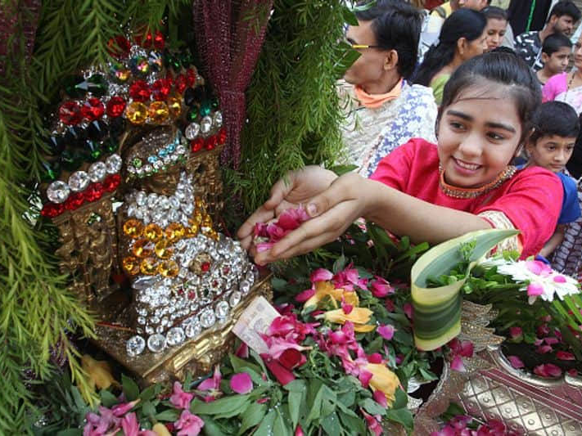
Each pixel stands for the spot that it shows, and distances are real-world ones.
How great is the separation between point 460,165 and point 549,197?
206 millimetres

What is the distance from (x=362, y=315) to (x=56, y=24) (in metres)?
0.61

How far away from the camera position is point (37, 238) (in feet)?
1.97

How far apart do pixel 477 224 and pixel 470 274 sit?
0.44ft

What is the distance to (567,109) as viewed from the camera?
78.4 inches

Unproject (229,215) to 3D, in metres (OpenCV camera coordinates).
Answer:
(-0.12, 0.00, 0.95)

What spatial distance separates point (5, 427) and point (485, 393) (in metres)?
0.86

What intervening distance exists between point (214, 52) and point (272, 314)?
43 centimetres

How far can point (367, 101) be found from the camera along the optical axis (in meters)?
1.93

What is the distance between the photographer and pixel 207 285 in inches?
31.9

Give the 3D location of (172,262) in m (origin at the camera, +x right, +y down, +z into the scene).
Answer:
(-0.18, 0.07, 0.76)

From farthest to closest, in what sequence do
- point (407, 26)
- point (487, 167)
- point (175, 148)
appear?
point (407, 26)
point (487, 167)
point (175, 148)

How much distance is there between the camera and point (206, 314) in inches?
31.3

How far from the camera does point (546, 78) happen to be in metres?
3.35

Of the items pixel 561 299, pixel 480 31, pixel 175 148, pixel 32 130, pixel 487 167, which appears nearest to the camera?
pixel 32 130

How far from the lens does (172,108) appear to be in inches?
27.2

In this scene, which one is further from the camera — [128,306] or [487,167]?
[487,167]

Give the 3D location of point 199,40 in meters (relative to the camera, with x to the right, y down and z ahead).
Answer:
(-0.14, -0.27, 0.74)

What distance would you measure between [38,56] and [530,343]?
961 millimetres

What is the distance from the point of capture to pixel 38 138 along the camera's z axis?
1.83ft

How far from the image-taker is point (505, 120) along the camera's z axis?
1072mm

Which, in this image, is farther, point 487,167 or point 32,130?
point 487,167

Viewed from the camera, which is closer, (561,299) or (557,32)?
(561,299)
